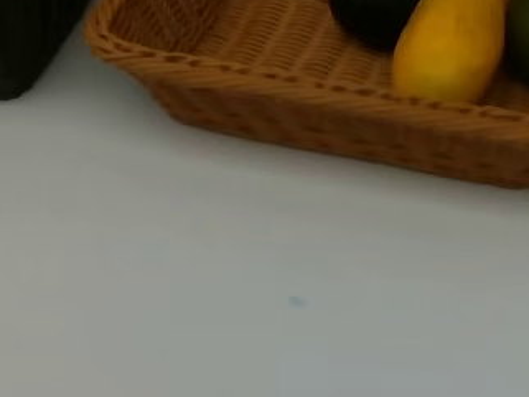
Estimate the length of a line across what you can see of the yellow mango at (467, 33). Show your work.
True size ≈ 5.5 cm
Edges: (407, 25), (504, 39)
Size in the image = sqrt((504 - 407)^2 + (39 - 25)^2) = 98 px
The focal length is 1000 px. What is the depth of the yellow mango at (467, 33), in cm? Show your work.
Depth = focal length * true size / size in the image = 1000 * 5.5 / 98 = 56.1 cm
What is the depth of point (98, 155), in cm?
56.0
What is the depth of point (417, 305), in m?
0.496
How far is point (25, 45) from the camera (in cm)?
58.3
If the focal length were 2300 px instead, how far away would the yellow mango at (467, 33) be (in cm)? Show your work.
Depth = focal length * true size / size in the image = 2300 * 5.5 / 98 = 129.1 cm
